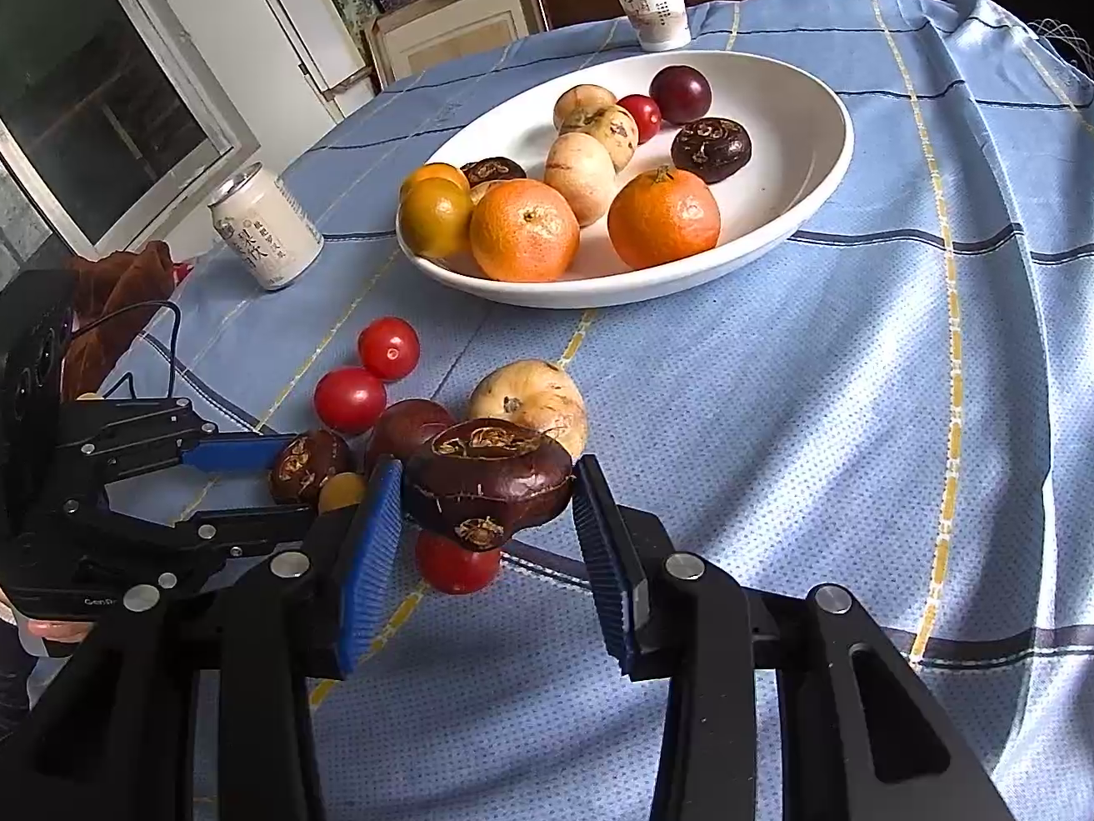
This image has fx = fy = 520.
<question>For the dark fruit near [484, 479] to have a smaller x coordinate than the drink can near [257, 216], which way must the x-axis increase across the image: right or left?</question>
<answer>left</answer>
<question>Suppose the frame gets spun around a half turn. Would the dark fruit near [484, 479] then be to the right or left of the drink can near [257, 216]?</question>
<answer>left</answer>
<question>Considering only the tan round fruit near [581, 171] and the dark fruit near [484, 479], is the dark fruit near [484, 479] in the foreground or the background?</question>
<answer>the foreground</answer>
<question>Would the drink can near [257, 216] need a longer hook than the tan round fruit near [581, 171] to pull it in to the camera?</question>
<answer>yes</answer>
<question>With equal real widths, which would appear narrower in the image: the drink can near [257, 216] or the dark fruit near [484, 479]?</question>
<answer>the drink can</answer>
